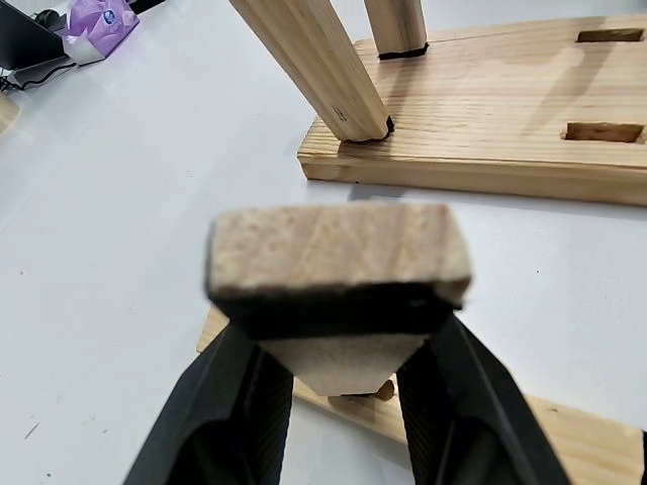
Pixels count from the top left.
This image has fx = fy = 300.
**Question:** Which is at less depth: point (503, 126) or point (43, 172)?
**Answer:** point (503, 126)

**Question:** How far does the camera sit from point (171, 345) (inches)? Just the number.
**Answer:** 8.1

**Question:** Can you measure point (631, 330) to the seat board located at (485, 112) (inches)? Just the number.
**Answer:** 5.6

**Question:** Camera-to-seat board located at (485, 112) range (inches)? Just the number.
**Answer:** 7.5

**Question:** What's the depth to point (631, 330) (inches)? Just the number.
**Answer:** 5.3

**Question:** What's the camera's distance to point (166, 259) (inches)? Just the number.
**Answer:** 9.7

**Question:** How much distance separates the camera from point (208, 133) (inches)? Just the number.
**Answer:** 12.4

